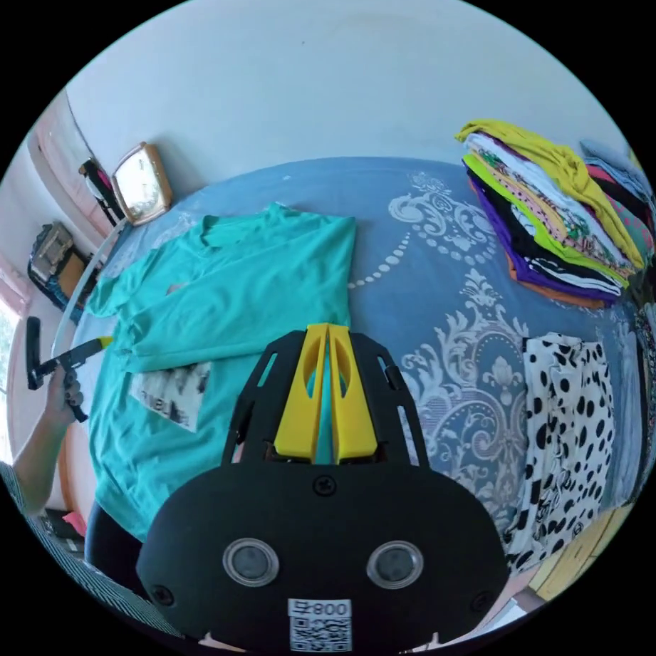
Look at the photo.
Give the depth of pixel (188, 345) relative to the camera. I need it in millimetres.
About 358 millimetres
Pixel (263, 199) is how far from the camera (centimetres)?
About 55.0 centimetres
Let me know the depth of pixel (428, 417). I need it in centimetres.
About 23.4 centimetres
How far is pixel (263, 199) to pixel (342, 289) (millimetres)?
About 464 millimetres
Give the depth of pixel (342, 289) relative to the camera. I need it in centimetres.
About 34.6 centimetres
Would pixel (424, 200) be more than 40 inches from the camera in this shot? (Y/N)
N
